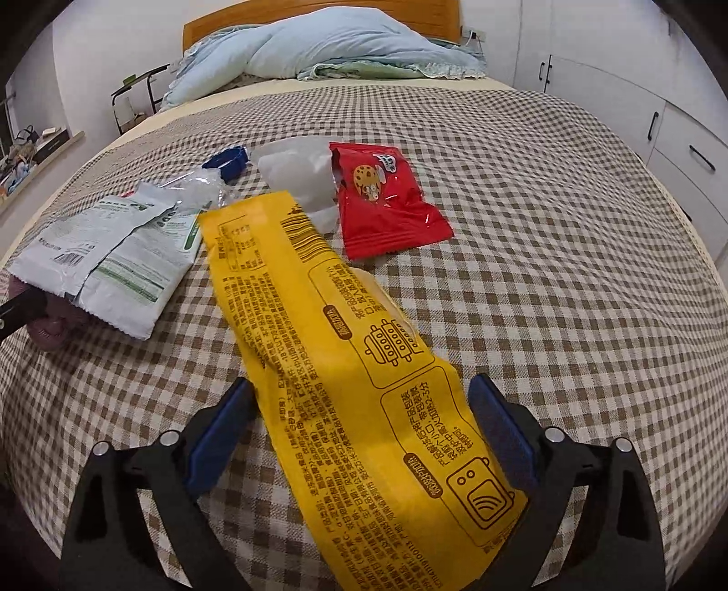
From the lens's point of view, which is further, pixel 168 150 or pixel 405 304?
pixel 168 150

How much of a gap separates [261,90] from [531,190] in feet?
2.86

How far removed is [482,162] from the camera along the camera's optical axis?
0.783 ft

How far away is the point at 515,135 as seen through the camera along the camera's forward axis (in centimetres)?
30.0

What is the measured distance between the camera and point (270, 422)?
9.4cm

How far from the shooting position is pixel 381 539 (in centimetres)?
6.7

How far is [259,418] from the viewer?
0.328 feet

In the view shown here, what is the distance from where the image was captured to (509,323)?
124 mm

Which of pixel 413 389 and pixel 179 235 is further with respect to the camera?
pixel 179 235

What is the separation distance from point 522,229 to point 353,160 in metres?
0.12

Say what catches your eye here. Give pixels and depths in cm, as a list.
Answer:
- yellow wrapper [346, 364]: 9.8 cm

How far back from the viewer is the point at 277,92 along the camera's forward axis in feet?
1.95

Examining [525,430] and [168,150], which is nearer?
[525,430]

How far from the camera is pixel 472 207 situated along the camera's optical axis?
18.5 centimetres

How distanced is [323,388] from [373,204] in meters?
0.11

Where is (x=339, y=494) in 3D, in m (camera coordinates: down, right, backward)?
(0.065, -0.008, -0.078)

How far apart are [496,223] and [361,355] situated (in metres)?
0.14

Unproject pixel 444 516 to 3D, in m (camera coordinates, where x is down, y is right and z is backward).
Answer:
(0.072, 0.028, -0.071)
